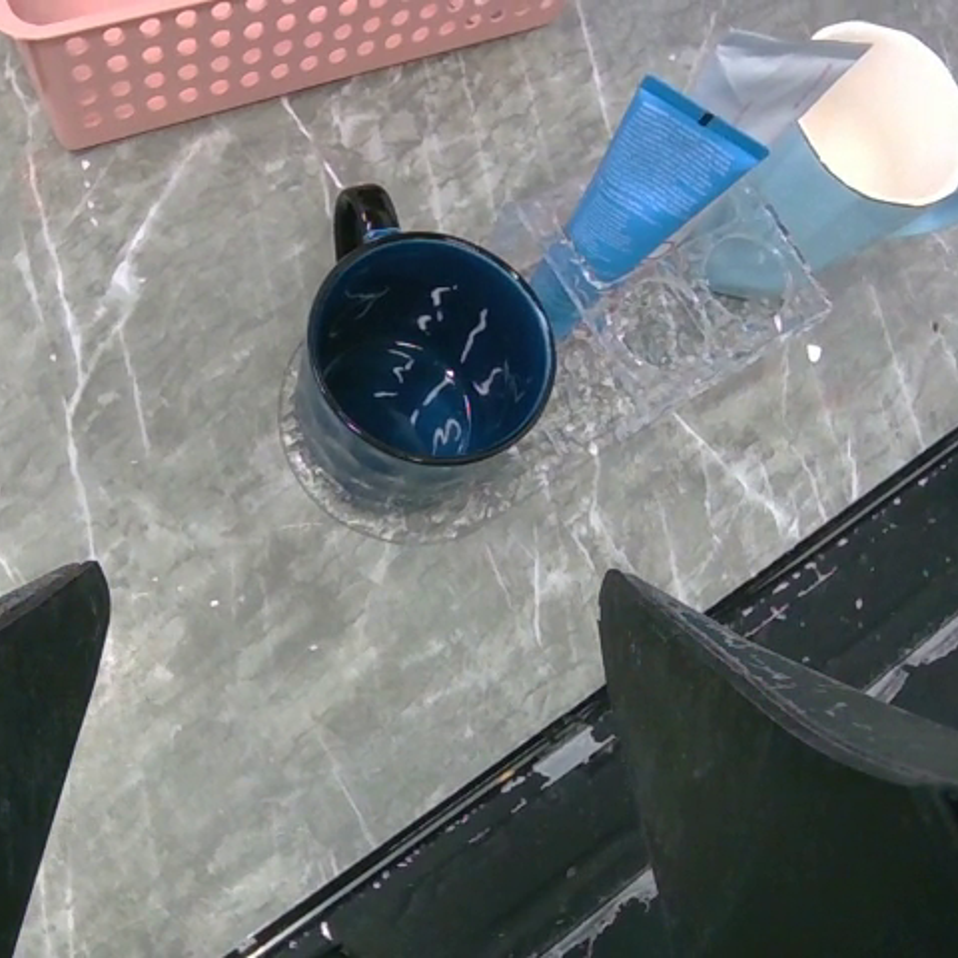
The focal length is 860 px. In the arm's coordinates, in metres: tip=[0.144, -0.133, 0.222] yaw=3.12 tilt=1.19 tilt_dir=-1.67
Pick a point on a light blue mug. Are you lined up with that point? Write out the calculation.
Light blue mug: pixel (861, 158)
Going straight down, the gripper lands at: (261, 676)
Error right in the image ≈ 0.245 m
Error up in the image ≈ 0.225 m
Image right, in the arm's axes = (cos(yaw), sin(yaw)) = (cos(3.12), sin(3.12)) = (-1.000, 0.022)
Image up, in the arm's axes = (-sin(yaw), cos(yaw)) = (-0.022, -1.000)
Move = error right × image right + error up × image up = 0.245 × (-1.000, 0.022) + 0.225 × (-0.022, -1.000) = (-0.250, -0.220) m
New position = tip + move = (0.144, -0.133) + (-0.250, -0.220) = (-0.106, -0.353) m
Length of the move = √((-0.250)² + (-0.220)²) = 0.333 m
Lined up (within 0.02 m)? 0.333 ≥ 0.02, so no
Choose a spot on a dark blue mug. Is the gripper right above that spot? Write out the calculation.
Dark blue mug: pixel (432, 354)
Going straight down, the gripper lands at: (261, 676)
Error right in the image ≈ 0.063 m
Error up in the image ≈ 0.134 m
Image right, in the arm's axes = (cos(yaw), sin(yaw)) = (cos(3.12), sin(3.12)) = (-1.000, 0.022)
Image up, in the arm's axes = (-sin(yaw), cos(yaw)) = (-0.022, -1.000)
Move = error right × image right + error up × image up = 0.063 × (-1.000, 0.022) + 0.134 × (-0.022, -1.000) = (-0.066, -0.133) m
New position = tip + move = (0.144, -0.133) + (-0.066, -0.133) = (0.078, -0.266) m
Length of the move = √((-0.066)² + (-0.133)²) = 0.148 m
Lined up (within 0.02 m)? 0.148 ≥ 0.02, so no
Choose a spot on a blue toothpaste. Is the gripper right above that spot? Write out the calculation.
Blue toothpaste: pixel (677, 158)
Going straight down, the gripper lands at: (261, 676)
Error right in the image ≈ 0.117 m
Error up in the image ≈ 0.159 m
Image right, in the arm's axes = (cos(yaw), sin(yaw)) = (cos(3.12), sin(3.12)) = (-1.000, 0.022)
Image up, in the arm's axes = (-sin(yaw), cos(yaw)) = (-0.022, -1.000)
Move = error right × image right + error up × image up = 0.117 × (-1.000, 0.022) + 0.159 × (-0.022, -1.000) = (-0.120, -0.156) m
New position = tip + move = (0.144, -0.133) + (-0.120, -0.156) = (0.024, -0.289) m
Length of the move = √((-0.120)² + (-0.156)²) = 0.197 m
Lined up (within 0.02 m)? 0.197 ≥ 0.02, so no
